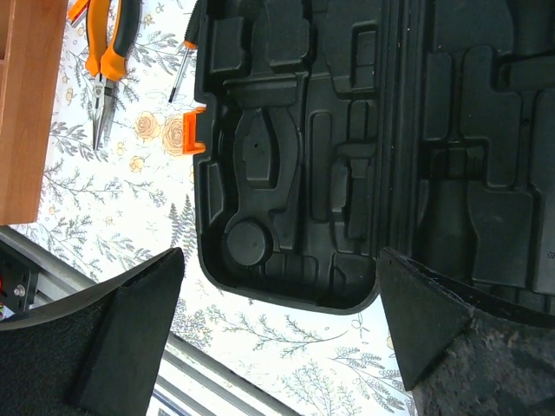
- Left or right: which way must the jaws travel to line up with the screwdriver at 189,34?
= left
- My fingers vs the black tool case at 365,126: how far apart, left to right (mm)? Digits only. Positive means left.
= -60
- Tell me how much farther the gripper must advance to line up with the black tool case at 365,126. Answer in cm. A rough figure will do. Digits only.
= 12
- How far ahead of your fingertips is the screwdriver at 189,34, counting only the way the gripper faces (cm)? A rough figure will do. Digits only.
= 22
